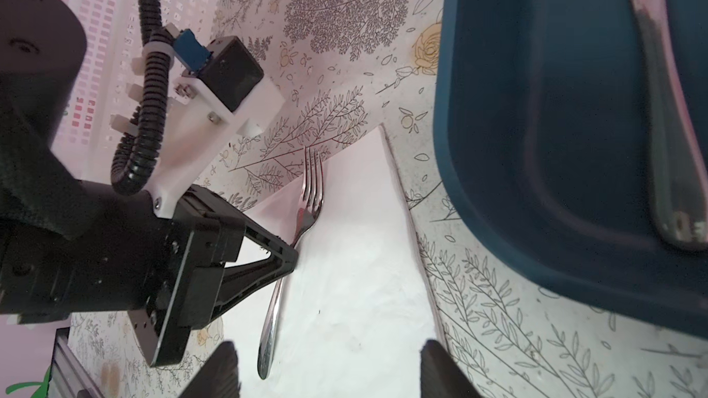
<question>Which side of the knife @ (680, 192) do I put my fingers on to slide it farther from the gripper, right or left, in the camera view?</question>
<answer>left</answer>
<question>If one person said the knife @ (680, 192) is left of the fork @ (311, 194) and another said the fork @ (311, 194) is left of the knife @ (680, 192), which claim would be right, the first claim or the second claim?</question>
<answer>the second claim</answer>
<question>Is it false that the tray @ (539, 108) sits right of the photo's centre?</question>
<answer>no</answer>
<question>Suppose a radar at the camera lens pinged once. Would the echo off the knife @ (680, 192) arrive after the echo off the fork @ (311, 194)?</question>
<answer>no</answer>
